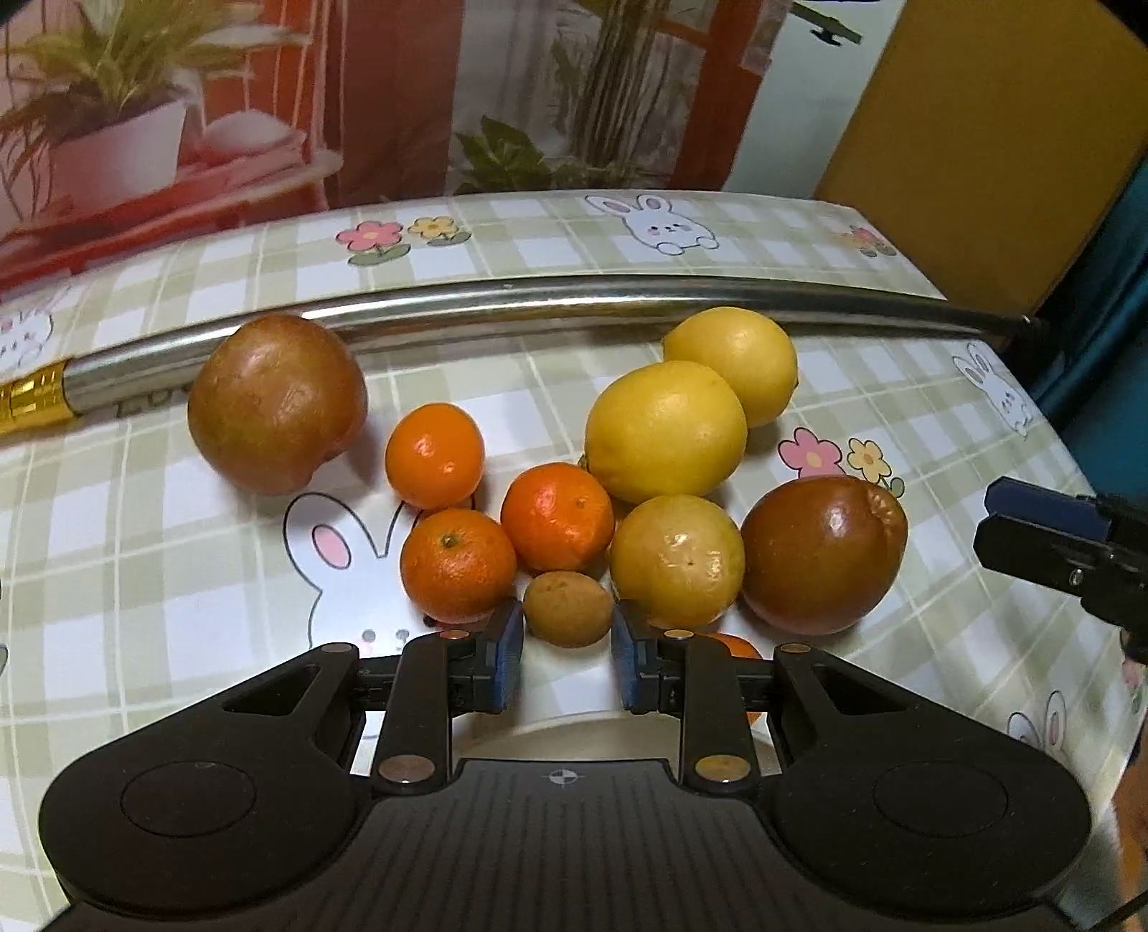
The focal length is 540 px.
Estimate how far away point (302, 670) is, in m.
0.09
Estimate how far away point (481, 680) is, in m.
0.10
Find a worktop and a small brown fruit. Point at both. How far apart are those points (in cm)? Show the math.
Worktop: at (144, 574), depth ≈ 15.7 cm
Small brown fruit: at (567, 608), depth ≈ 15.6 cm
Offset across the image ≈ 16.2 cm
Depth offset = 15.7 - 15.6 = 0.1 cm
Straight-line distance = √(offset across the image² + depth offset²) = √(16.2² + 0.1²) = 16.2 cm
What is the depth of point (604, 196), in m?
0.37
